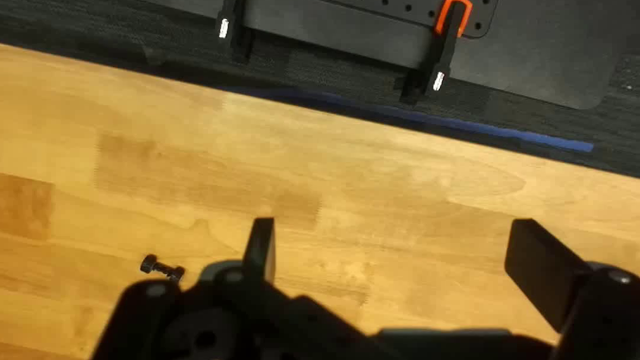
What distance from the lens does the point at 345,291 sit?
0.538 m

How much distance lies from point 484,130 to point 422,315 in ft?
3.131

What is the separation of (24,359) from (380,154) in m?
0.539

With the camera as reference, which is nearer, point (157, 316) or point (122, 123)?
point (157, 316)

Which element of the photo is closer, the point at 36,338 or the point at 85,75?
the point at 85,75

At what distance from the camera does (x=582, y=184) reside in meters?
0.504

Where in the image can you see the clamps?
(446, 46)

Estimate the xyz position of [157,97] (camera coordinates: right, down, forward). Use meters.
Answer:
(-0.185, -0.094, 0.494)

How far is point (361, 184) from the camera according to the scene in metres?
0.510

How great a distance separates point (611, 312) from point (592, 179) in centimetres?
47.8

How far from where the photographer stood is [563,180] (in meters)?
0.504

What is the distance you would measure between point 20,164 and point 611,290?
1.941ft

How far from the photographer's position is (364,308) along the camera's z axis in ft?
1.777

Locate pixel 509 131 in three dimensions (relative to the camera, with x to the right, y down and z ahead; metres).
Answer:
(0.581, -0.148, 1.356)

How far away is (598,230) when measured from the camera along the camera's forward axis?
1.690ft

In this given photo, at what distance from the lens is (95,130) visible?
503mm

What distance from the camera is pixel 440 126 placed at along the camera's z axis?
53.43 inches

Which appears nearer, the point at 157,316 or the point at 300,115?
the point at 157,316
